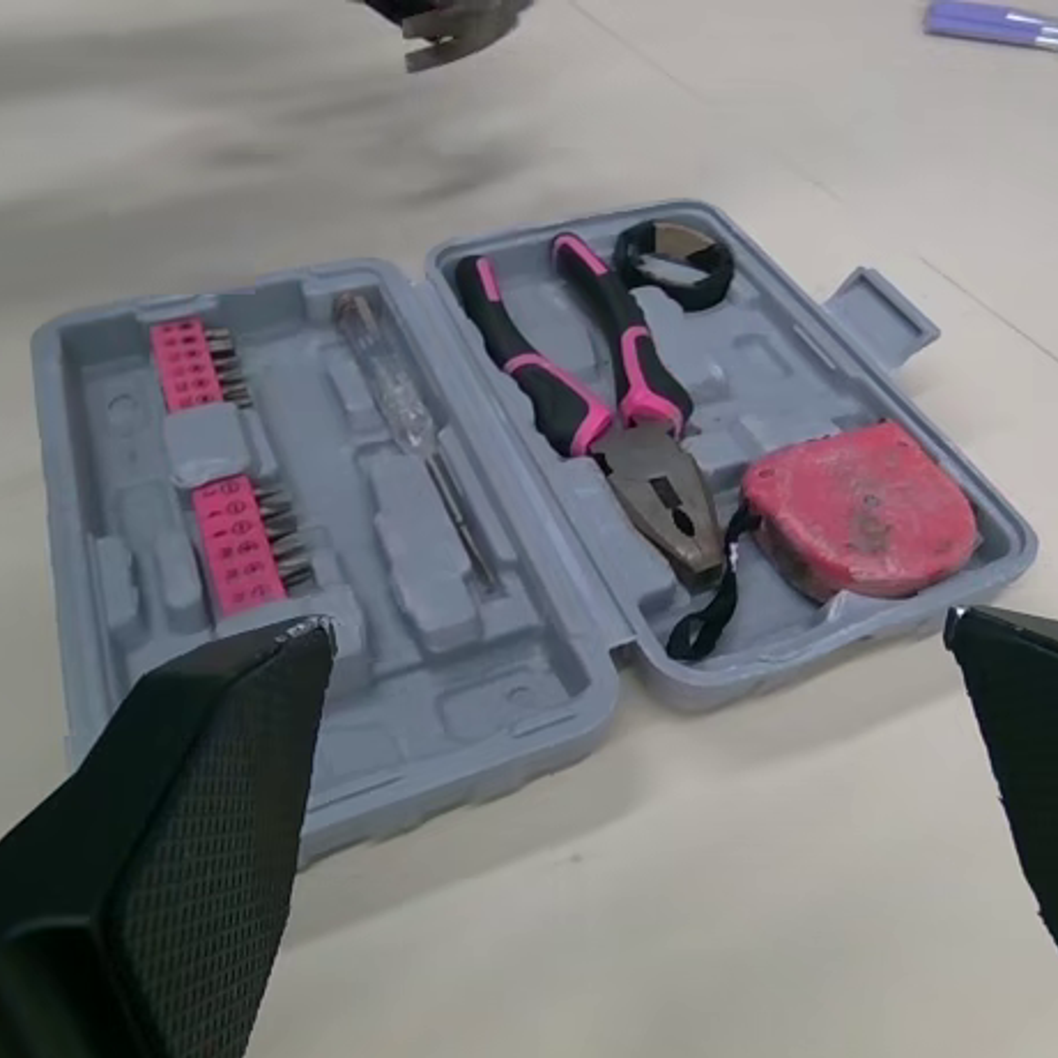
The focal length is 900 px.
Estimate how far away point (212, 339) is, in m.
0.301
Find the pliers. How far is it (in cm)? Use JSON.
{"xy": [658, 484], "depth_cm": 26.3}
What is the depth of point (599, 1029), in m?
0.180
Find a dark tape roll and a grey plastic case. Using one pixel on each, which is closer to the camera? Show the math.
Dark tape roll: at (679, 242), depth ≈ 35.1 cm
Grey plastic case: at (470, 691), depth ≈ 22.2 cm
Depths: 22.2 < 35.1
Closer: grey plastic case
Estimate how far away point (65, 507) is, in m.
0.242
